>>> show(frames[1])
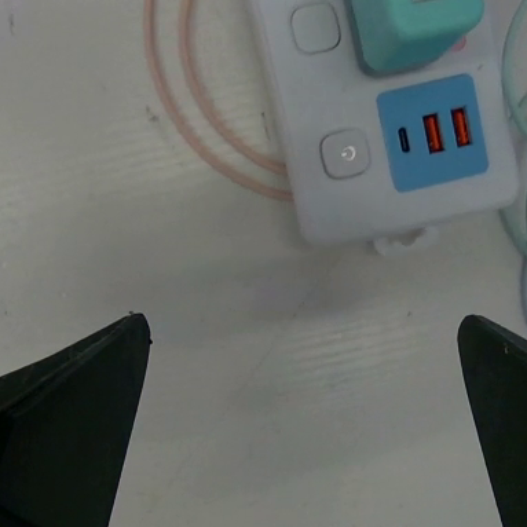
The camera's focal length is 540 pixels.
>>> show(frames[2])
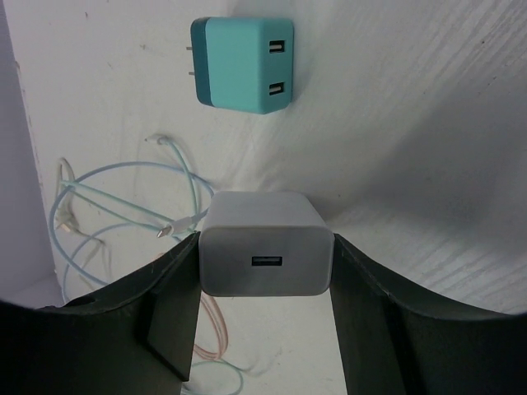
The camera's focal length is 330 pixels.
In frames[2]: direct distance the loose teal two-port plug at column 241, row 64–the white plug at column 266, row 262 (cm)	8.6
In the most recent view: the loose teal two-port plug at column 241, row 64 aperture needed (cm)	4.8
